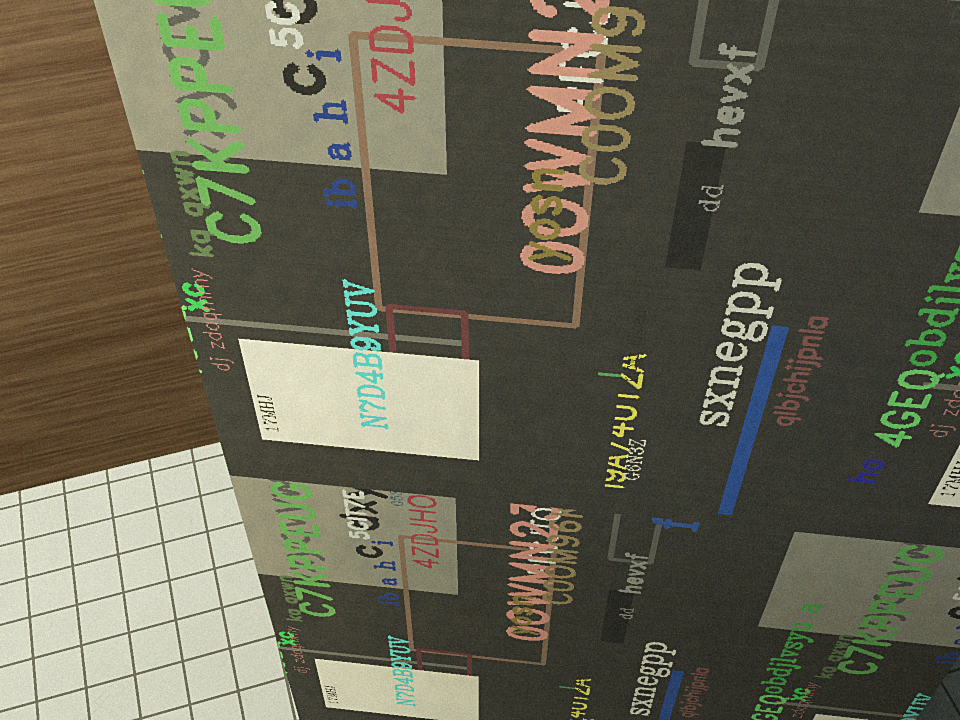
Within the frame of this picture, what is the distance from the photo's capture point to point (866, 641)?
33.8 cm

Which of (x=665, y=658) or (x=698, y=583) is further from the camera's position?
(x=665, y=658)

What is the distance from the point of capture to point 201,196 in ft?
0.763

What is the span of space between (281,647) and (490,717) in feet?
0.252

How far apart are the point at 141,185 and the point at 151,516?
6.59 inches

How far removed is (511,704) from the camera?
0.398m

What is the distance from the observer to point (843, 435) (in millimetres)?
267

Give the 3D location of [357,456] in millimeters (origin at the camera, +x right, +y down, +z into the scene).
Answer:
(-30, 24, 296)

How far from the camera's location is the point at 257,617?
45.8 centimetres

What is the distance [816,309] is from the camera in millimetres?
237

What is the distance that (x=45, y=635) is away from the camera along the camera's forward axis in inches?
17.82

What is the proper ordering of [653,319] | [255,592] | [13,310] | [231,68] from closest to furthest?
[231,68], [653,319], [255,592], [13,310]

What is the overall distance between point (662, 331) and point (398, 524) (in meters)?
0.105

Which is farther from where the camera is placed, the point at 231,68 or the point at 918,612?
the point at 918,612

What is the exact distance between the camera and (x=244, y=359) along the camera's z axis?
27.1cm

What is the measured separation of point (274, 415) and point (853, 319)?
133mm

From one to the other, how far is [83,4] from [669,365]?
34.0 centimetres

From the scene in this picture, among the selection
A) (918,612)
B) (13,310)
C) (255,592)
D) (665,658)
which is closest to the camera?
(918,612)

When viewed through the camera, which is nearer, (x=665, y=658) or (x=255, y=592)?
(x=665, y=658)

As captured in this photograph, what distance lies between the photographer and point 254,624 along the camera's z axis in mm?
456

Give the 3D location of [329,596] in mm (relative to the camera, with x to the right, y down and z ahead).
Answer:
(-44, 69, 354)

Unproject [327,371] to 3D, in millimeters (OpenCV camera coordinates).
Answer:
(-34, 3, 271)

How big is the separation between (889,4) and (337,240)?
0.110m
